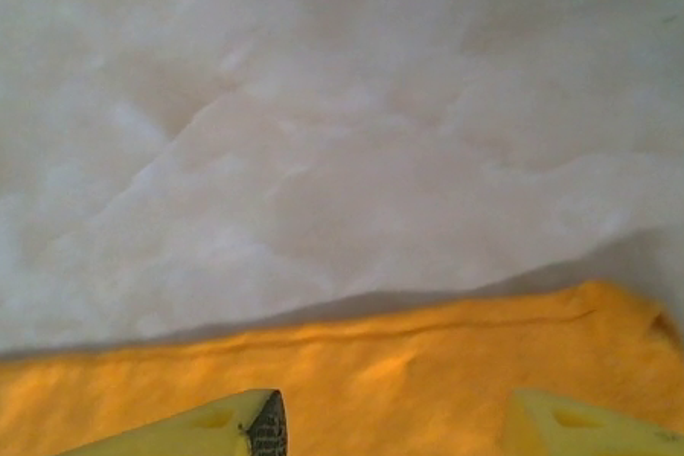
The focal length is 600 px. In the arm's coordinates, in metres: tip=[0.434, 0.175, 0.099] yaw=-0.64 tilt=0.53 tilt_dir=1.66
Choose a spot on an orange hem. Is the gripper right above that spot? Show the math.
Orange hem: at (436, 346)
Going straight down, the gripper lands at: (496, 298)
Offset right in the image ≈ -0.017 m
Offset up in the image ≈ -0.015 m
Image right, in the arm's axes = (cos(yaw), sin(yaw)) = (cos(-0.64), sin(-0.64)) = (0.802, -0.597)
Image up, in the arm's axes = (-sin(yaw), cos(yaw)) = (0.597, 0.802)
Move = offset right × image right + offset up × image up = -0.017 × (0.802, -0.597) + (-0.015) × (0.597, 0.802) = (-0.023, -0.002) m
Goal = tip + move = (0.434, 0.175) + (-0.023, -0.002) = (0.411, 0.173) m
Distance to move = √((-0.023)² + (-0.002)²) = 0.023 m
Lined up (within 0.02 m)? 0.023 ≥ 0.02, so no
